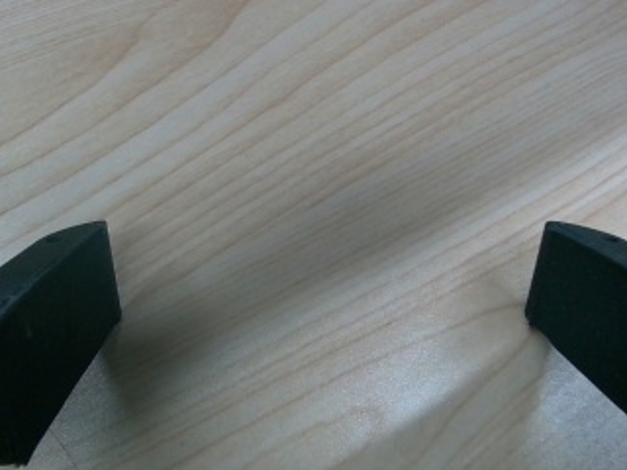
1. how far pixel (263, 218) from pixel (453, 357)
A. 5.1 inches
B. 2.4 inches
B
2. Depth check: which is nearer the camera, pixel (582, 437) or pixel (32, 65)?
A. pixel (582, 437)
B. pixel (32, 65)
A
3. the camera and pixel (263, 218) more than 3.5 inches apart?
A. No
B. Yes
B
